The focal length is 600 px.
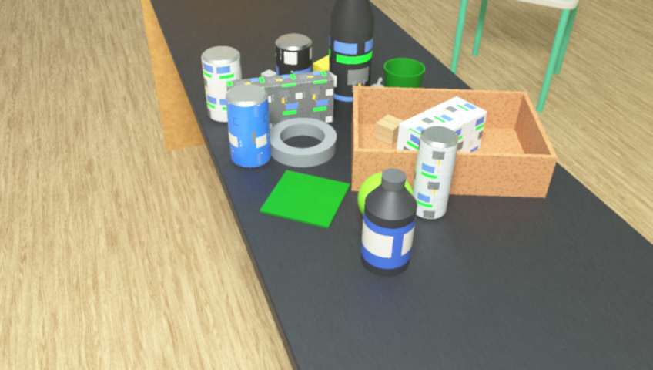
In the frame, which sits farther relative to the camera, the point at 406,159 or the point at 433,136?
the point at 406,159

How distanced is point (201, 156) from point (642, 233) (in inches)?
58.73

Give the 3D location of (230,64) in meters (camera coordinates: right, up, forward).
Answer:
(-0.163, 0.205, 1.018)

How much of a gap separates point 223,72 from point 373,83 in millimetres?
331

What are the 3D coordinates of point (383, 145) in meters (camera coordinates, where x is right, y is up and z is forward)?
(0.097, 0.068, 1.031)

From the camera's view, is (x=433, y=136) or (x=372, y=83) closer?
(x=433, y=136)

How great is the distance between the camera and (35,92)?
2514 millimetres

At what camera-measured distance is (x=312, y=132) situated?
1.049m

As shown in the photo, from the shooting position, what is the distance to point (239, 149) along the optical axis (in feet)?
3.128

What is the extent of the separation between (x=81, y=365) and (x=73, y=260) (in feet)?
1.262

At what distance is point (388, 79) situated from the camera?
1.072 meters

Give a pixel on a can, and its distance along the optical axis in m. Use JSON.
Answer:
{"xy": [217, 76], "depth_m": 1.025}

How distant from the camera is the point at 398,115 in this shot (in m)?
1.071

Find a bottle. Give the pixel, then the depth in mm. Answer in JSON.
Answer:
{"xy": [388, 226], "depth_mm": 736}

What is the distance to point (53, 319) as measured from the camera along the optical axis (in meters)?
1.568

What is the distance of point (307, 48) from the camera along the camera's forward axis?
107.0 cm

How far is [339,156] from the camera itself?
1.008 m

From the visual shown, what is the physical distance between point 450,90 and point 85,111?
1.803 metres
